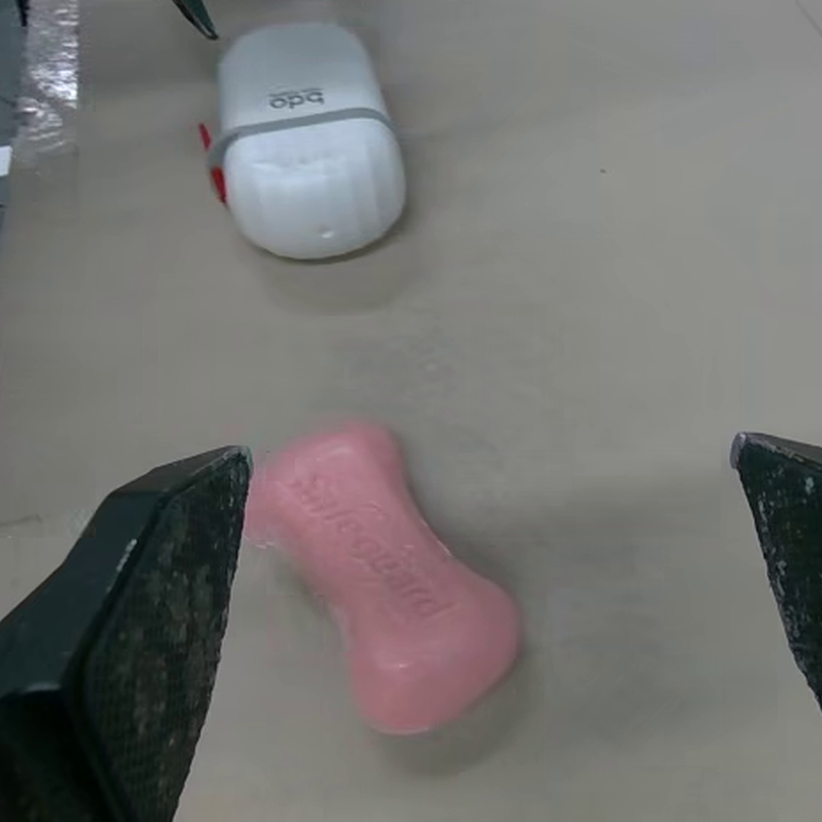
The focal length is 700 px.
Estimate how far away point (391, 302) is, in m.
0.250
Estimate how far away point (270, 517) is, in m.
0.191
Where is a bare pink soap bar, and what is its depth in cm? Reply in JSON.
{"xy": [430, 631], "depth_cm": 16.6}
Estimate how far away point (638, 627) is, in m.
0.188
